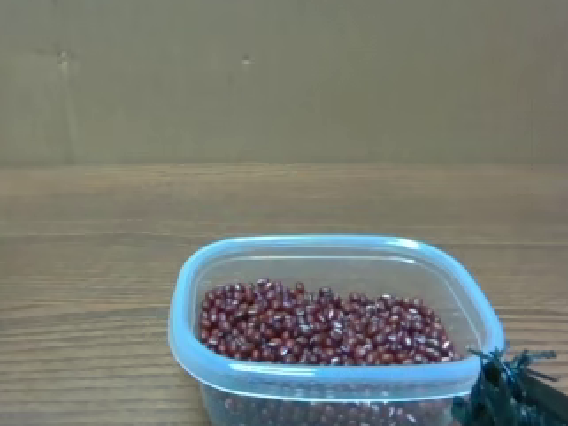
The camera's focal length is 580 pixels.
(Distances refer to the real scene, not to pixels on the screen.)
1. Say how far pixel <324, 271> is from pixel <241, 319>. Tell me briefly.
As the crow flies, pixel <324, 271> to pixel <241, 319> is 6 centimeters.
2. Determine whether pixel <547, 281> is positioned farther from the camera than pixel <241, 319>.
yep
3. How far from the camera would you say pixel <92, 76> is? Use a full sentence.
The estimated depth of pixel <92, 76> from the camera is 57 centimeters.
4. When you look at this picture and think about how far things are from the camera, which would you say is nearer, pixel <48, 167> or pixel <285, 419>? Use a full sentence.
From the camera's viewpoint, the closer of pixel <48, 167> and pixel <285, 419> is pixel <285, 419>.
